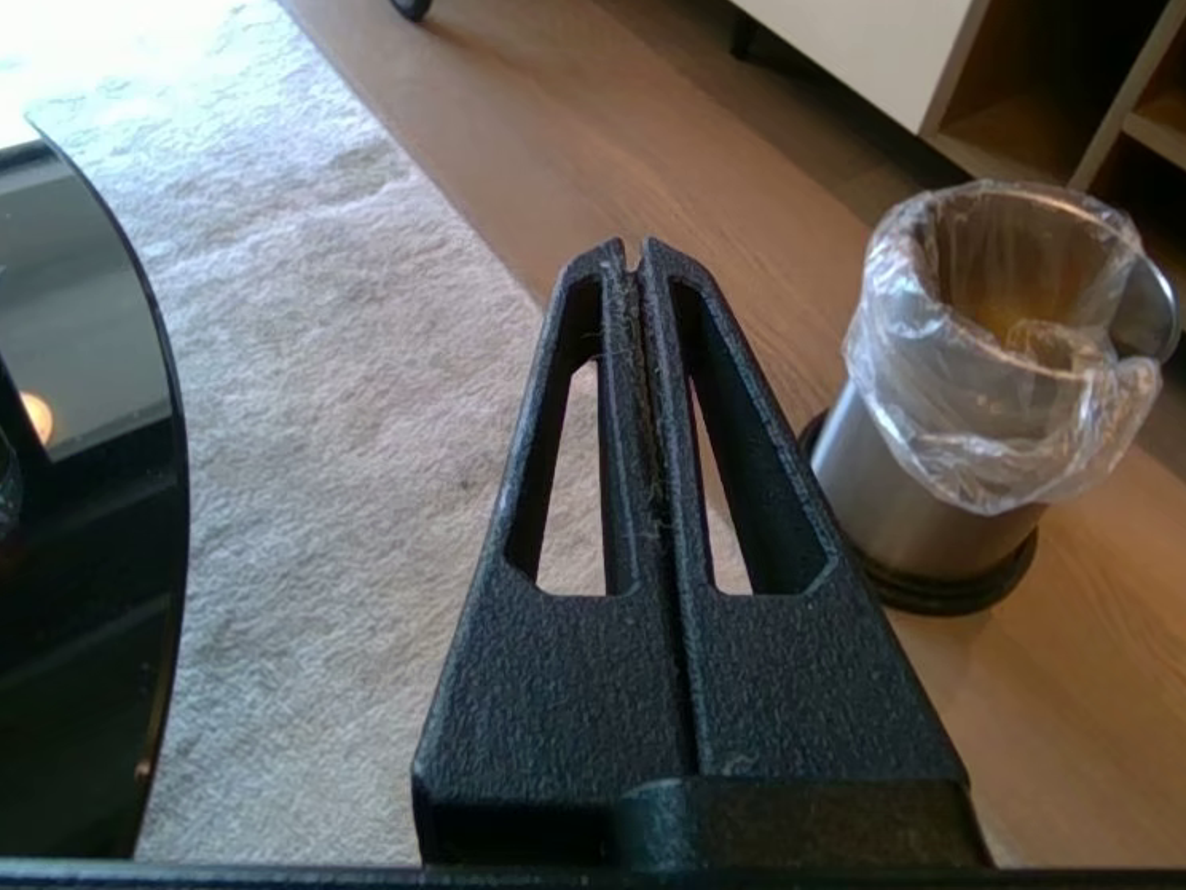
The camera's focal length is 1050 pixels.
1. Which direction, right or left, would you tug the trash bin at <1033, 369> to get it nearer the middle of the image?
left
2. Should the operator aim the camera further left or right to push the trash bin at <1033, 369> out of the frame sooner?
left
